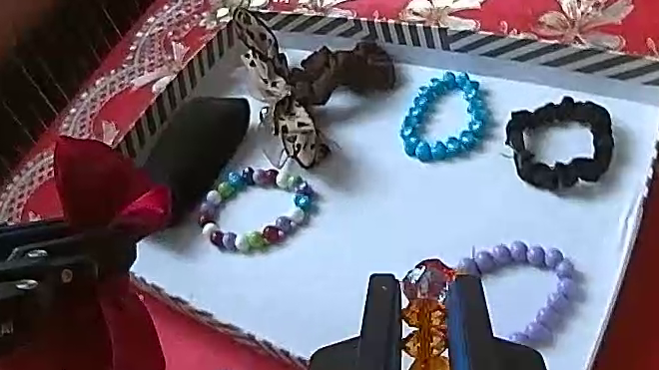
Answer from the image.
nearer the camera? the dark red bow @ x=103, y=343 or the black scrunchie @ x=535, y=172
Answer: The dark red bow.
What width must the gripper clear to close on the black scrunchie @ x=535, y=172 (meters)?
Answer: 0.057 m.
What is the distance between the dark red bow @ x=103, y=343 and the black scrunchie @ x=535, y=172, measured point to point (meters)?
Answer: 0.233 m.
